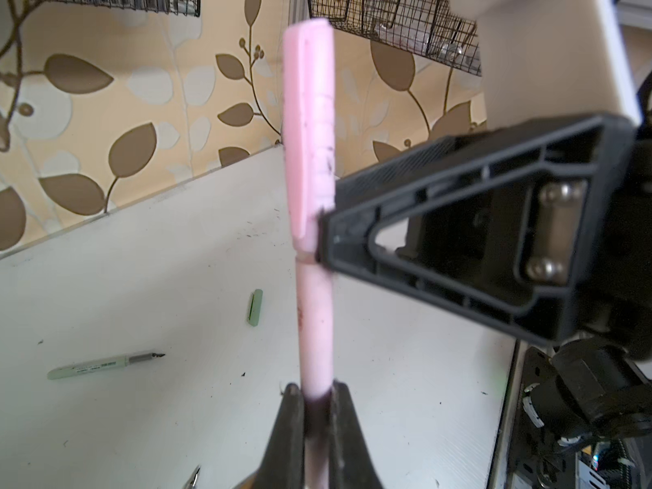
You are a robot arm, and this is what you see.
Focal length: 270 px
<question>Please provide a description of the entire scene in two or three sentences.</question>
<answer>A capped pink pen is held upright above a white tabletop, with dark gripper fingers at its lower end and a black mechanical jaw touching its upper part. An uncapped pale green pen and a separate green cap lie on the table. Behind the table is a beige wall with a brown and white leaf pattern, with black wire baskets near the top of the view.</answer>
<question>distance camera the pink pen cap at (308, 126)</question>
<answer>7.3 cm</answer>
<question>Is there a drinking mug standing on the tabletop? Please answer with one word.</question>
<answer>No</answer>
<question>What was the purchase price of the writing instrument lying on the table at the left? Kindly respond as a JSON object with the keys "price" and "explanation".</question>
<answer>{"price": null, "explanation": "The price cannot be determined from the photograph."}</answer>
